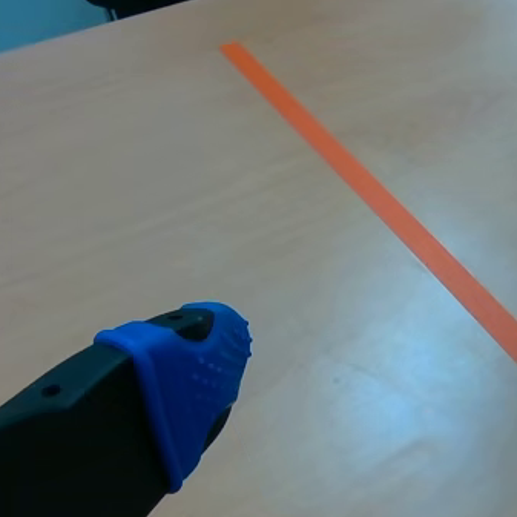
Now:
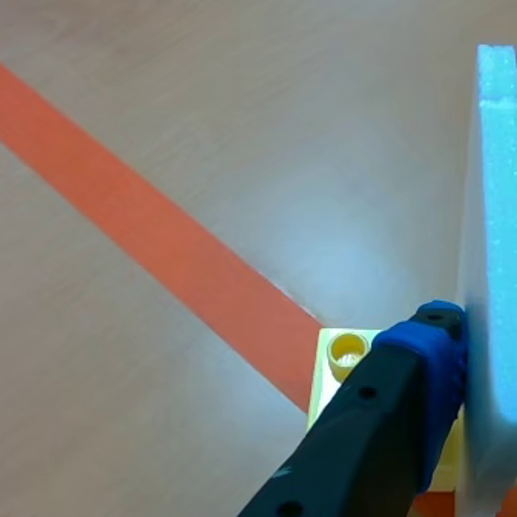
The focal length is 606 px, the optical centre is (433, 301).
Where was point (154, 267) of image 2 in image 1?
[418, 245]
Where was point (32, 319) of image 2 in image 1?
[371, 255]
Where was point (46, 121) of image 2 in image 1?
[374, 178]
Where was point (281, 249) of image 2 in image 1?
[469, 247]
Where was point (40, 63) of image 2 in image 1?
[371, 152]
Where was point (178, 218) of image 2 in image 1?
[428, 228]
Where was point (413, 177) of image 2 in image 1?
out of view
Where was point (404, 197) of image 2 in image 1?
out of view
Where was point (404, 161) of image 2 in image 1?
out of view
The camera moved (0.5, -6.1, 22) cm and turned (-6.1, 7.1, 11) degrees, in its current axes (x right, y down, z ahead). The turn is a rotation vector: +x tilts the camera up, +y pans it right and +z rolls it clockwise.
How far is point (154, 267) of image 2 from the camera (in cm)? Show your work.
In image 1: (418, 245)
Lens distortion: small
With the camera's turn undone = (418, 245) rotated by (6.1, -7.1, -11) degrees = (325, 190)
Parallax in x = 325 - 154 = 171 px
Pixels from centre = 325 - 433 = -108 px
Depth = (focal length · move right - pixels from centre · move ahead) / parallax = (606 · 0.5 - (-108) · 22) / 171 = (303 - (-2376)) / 171 = 2679 / 171 = 15.7 cm
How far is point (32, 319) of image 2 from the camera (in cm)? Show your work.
In image 1: (371, 255)
Lens distortion: small
With the camera's turn undone = (371, 255) rotated by (6.1, -7.1, -11) degrees = (279, 209)
Parallax in x = 279 - 32 = 247 px
Pixels from centre = 279 - 433 = -154 px
Depth = (focal length · move right - pixels from centre · move ahead) / parallax = (606 · 0.5 - (-154) · 22) / 247 = (303 - (-3388)) / 247 = 3691 / 247 = 14.9 cm
